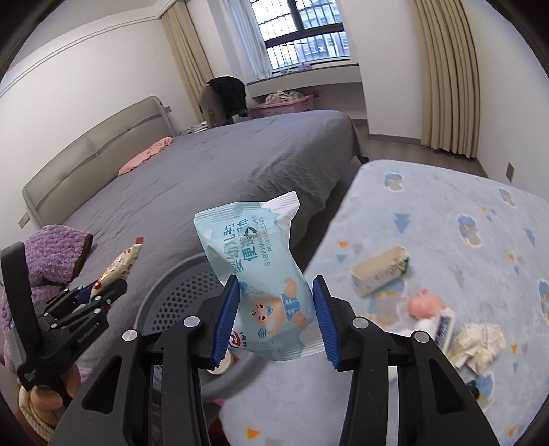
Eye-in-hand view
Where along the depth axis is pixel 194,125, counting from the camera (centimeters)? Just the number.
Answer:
249.8
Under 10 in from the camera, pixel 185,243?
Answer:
no
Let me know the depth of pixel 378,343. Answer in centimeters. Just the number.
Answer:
6.0
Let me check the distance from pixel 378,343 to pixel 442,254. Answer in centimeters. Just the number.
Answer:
30.4
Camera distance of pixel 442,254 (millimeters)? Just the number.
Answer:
258
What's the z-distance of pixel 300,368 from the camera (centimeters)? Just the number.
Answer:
21.0
